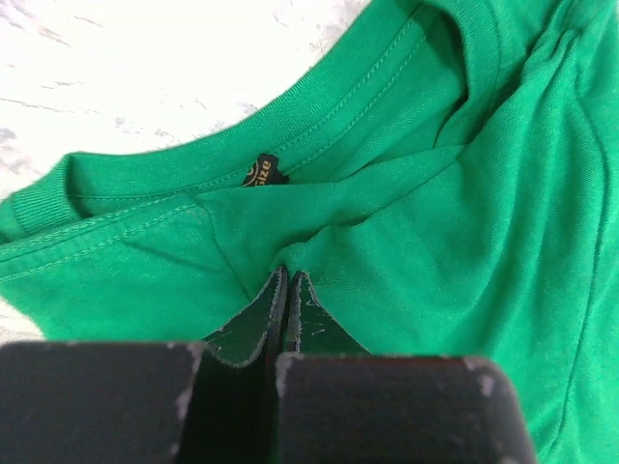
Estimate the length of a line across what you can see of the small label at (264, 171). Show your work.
True size ≈ 1.1 cm
Endpoints: (263, 154), (265, 184)
Size in the image = √((265 - 263)² + (184 - 154)²) = 30 px
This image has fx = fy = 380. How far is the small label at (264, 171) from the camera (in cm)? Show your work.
Distance = focal length · true size / size in the image = 380 · 1.1 / 30 = 13.9 cm
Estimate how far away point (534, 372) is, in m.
0.184
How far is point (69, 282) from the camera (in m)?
0.129
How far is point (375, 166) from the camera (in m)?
0.147
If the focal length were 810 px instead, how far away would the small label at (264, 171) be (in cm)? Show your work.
Distance = focal length · true size / size in the image = 810 · 1.1 / 30 = 29.7 cm
